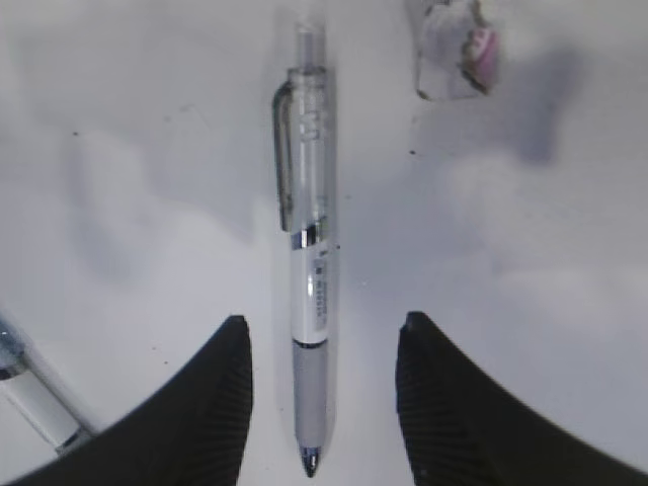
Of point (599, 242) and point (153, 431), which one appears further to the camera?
point (599, 242)

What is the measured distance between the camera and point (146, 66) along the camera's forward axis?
0.15m

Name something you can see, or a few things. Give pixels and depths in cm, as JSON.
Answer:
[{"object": "white-and-grey pen", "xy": [309, 254], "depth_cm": 15.0}]

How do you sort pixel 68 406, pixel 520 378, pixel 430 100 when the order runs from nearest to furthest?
pixel 430 100, pixel 520 378, pixel 68 406

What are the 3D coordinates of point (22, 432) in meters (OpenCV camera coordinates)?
(-0.121, 0.084, 0.199)

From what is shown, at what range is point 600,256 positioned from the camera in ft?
0.48

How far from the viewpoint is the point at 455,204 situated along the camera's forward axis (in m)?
0.15

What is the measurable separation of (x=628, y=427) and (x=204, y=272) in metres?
0.15

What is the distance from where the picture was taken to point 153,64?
148mm

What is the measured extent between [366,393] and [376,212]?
6.5cm

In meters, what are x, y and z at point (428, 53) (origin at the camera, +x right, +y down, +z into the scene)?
(0.028, -0.046, 0.136)

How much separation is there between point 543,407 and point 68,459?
14.7cm

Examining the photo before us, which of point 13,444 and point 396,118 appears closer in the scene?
point 396,118

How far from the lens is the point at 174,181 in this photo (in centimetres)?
15.9

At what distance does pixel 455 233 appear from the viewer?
0.15 m

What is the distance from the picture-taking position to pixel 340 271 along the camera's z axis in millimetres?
159

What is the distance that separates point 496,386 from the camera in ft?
0.28

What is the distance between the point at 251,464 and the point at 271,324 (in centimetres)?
6.0
